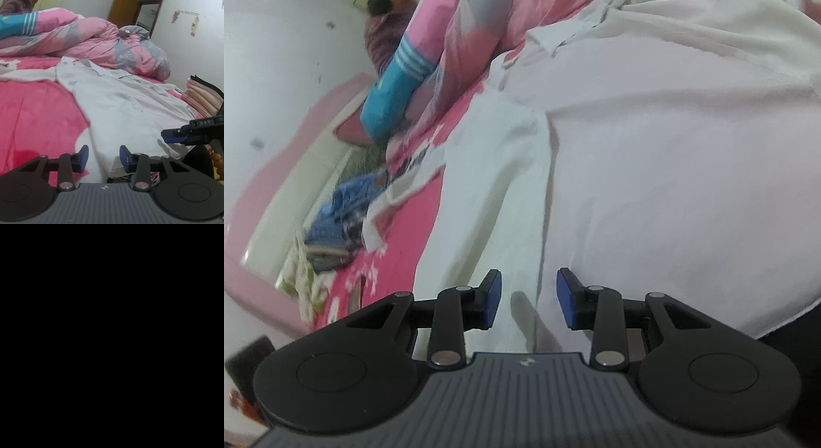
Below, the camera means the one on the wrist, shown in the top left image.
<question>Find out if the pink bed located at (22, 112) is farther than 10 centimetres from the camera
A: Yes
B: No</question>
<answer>A: Yes</answer>
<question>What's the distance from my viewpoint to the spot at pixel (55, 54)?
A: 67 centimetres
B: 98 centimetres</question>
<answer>A: 67 centimetres</answer>
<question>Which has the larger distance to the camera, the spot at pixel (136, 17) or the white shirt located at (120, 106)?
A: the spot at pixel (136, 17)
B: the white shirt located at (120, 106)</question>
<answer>A: the spot at pixel (136, 17)</answer>
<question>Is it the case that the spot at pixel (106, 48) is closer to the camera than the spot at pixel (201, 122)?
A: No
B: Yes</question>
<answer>A: No</answer>
